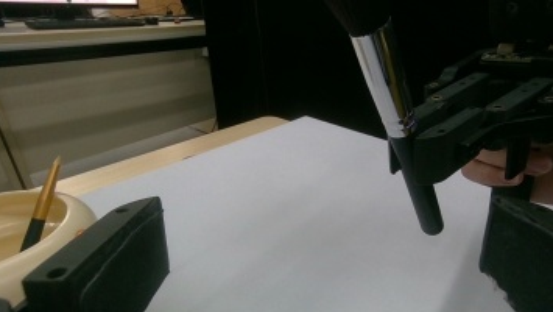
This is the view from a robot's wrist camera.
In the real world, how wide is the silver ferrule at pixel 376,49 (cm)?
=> 1.3 centimetres
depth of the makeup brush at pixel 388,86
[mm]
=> 120 millimetres
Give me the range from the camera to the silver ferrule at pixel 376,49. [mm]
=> 111 millimetres
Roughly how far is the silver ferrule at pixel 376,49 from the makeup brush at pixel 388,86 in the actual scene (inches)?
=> 0.6 inches
